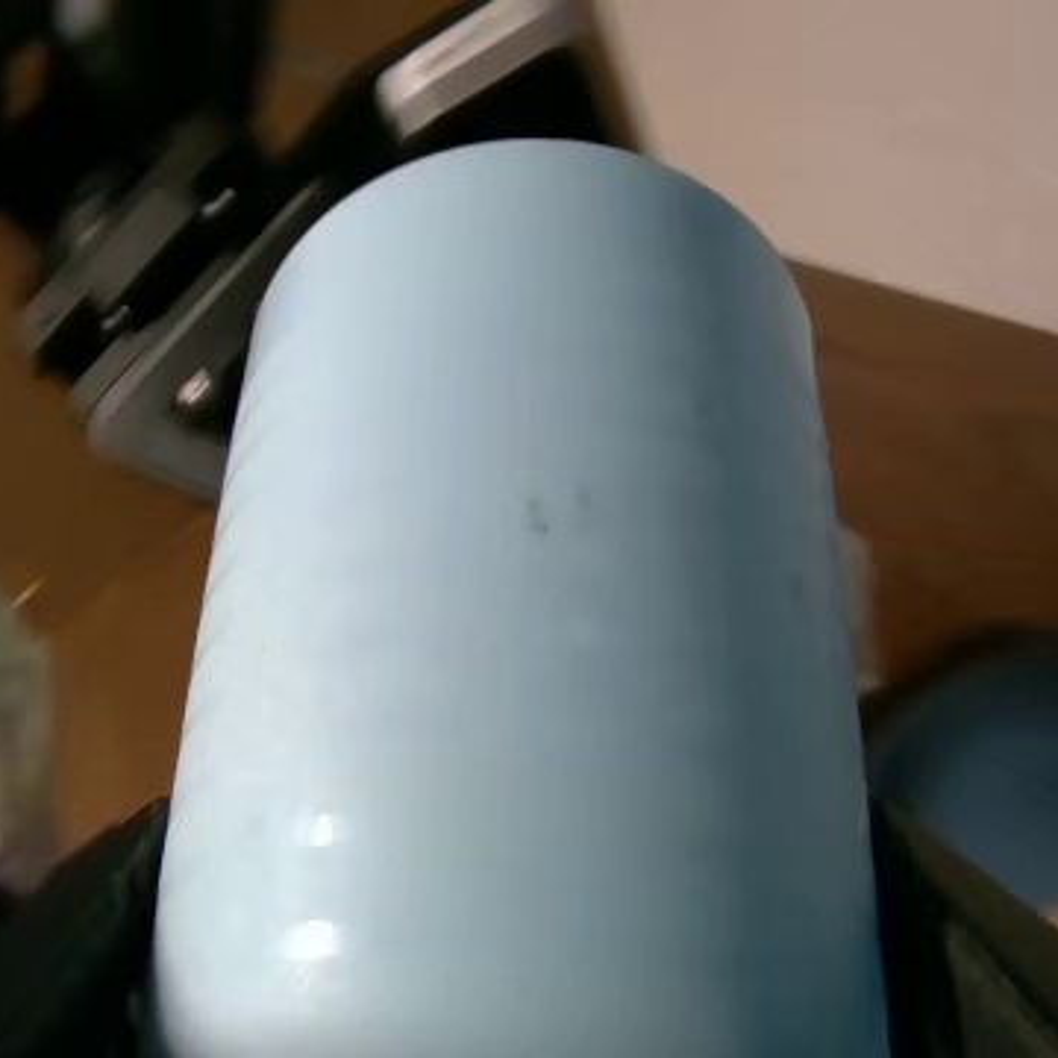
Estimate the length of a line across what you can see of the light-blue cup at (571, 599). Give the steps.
Actual size ≈ 5.8 cm
Edge pixels: (207, 599), (841, 599)
Apparent size = 841 − 207 = 634 px
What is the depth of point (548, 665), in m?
0.070
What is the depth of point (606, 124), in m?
0.213
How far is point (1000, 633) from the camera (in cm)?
51.3
